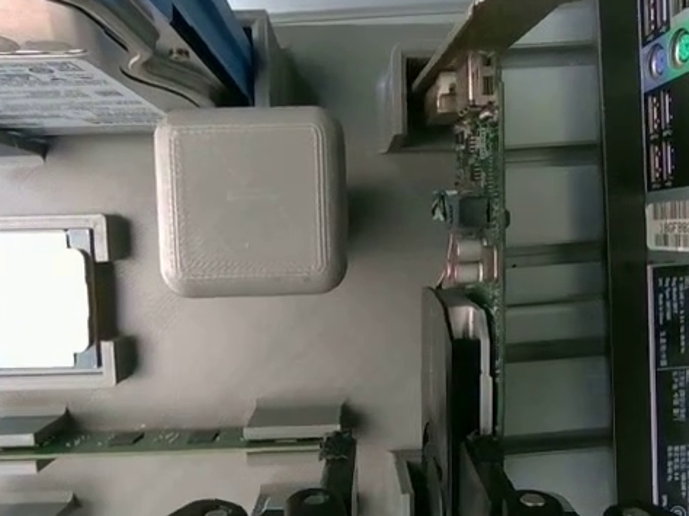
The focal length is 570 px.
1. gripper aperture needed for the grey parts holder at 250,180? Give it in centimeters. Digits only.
2.8
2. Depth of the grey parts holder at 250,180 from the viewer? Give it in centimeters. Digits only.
8.6
